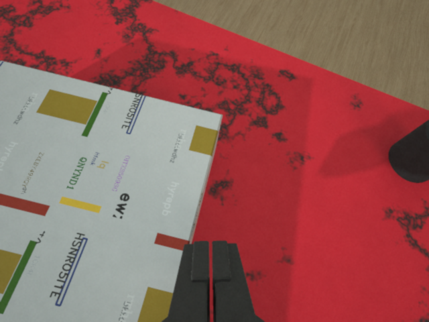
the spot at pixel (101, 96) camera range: 0.143 meters
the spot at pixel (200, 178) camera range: 0.130 meters
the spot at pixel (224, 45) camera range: 0.217 meters
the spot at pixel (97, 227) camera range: 0.117 meters
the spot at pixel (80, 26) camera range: 0.211 meters
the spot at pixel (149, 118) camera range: 0.140 meters
